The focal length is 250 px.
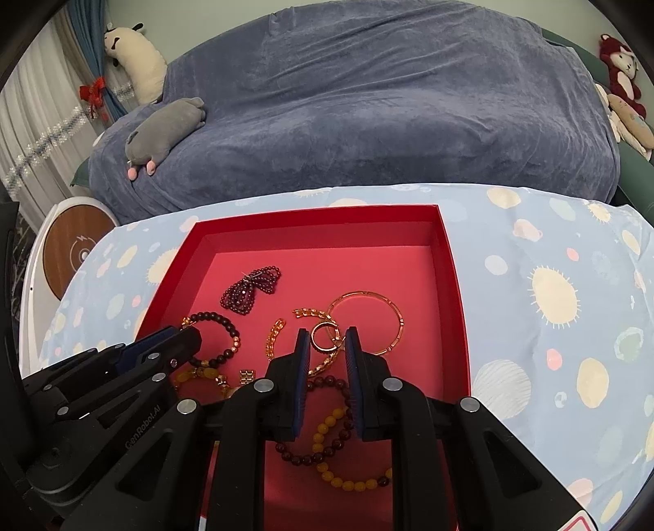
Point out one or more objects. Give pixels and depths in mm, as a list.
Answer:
- gold earring (325, 337): 191 mm

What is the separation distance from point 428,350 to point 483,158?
660 mm

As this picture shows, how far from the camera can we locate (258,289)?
0.763ft

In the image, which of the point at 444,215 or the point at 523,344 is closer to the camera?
the point at 523,344

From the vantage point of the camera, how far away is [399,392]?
0.241 feet

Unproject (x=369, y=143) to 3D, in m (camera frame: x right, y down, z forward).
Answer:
(0.110, -0.352, 0.611)

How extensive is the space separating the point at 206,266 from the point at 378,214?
7.46 inches

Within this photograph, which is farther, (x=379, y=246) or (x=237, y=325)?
(x=379, y=246)

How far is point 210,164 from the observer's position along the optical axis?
70.9 cm

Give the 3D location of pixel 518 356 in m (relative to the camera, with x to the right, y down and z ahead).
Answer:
(0.144, 0.062, 0.145)

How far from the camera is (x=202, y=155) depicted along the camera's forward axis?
0.712 meters

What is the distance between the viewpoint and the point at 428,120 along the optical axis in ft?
1.831

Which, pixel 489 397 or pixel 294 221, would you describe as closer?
pixel 489 397

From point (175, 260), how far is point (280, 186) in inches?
22.41

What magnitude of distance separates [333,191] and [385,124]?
0.429m

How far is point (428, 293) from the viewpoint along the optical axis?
195mm

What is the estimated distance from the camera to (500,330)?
162mm

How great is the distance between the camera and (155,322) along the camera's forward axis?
0.610 ft
